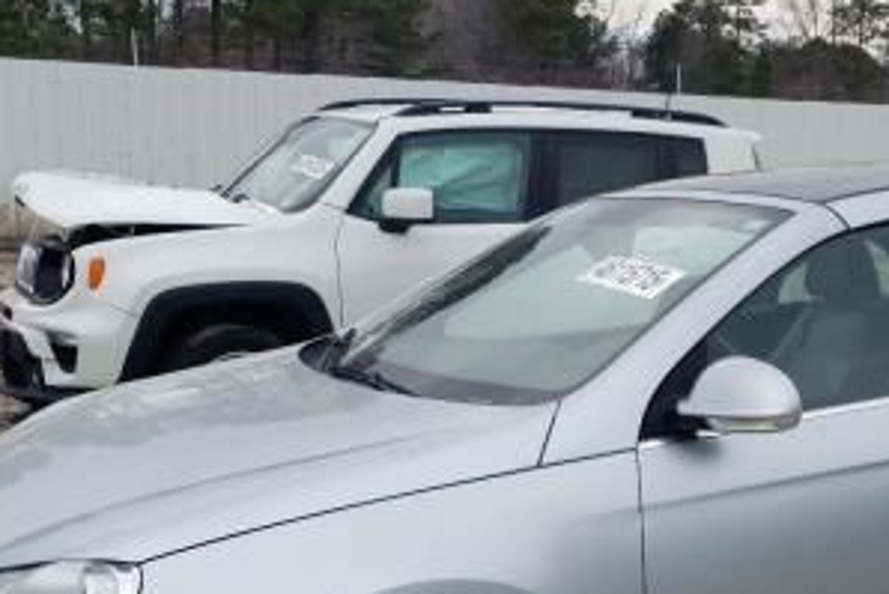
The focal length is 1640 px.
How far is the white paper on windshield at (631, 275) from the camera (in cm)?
403.9
